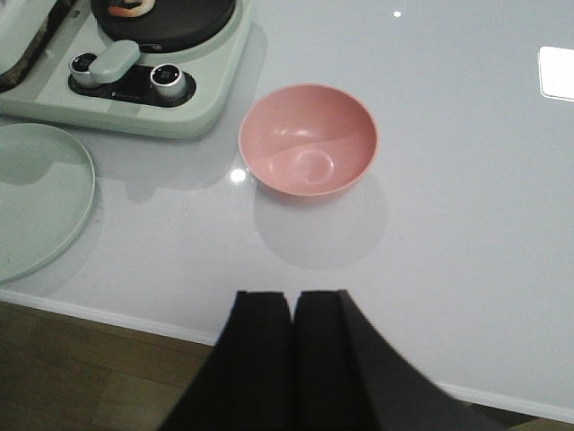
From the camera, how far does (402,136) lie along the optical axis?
0.491 metres

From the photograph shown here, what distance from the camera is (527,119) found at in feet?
1.628

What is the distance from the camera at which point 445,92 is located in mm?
519

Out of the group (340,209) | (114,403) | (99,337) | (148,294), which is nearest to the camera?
(148,294)

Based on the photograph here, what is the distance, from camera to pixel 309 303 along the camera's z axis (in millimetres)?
109

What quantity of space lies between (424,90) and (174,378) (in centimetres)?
92.8

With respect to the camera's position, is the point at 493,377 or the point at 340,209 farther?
the point at 340,209

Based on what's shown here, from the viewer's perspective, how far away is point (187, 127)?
44.1 centimetres

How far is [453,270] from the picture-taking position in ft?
1.359

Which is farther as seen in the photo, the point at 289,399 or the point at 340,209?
the point at 340,209

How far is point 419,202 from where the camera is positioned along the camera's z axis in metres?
0.450

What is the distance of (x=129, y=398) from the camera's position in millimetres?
1092

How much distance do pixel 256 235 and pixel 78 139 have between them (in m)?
0.233

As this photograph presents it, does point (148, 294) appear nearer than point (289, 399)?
No

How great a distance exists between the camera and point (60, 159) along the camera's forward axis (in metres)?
0.476

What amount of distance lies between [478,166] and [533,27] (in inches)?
9.37

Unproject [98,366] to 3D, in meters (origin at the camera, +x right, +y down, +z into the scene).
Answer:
(-0.472, 0.409, 1.128)

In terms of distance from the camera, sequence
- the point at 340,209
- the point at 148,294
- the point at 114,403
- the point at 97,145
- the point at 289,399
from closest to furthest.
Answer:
1. the point at 289,399
2. the point at 148,294
3. the point at 340,209
4. the point at 97,145
5. the point at 114,403

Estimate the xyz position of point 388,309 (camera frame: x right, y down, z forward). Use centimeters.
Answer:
(9.4, 9.4, 39.9)

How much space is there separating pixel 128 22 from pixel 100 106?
4.87 inches

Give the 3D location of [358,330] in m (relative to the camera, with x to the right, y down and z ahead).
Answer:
(0.015, 0.026, 0.093)

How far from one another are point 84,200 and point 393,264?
313 millimetres

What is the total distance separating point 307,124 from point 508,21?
1.049 feet
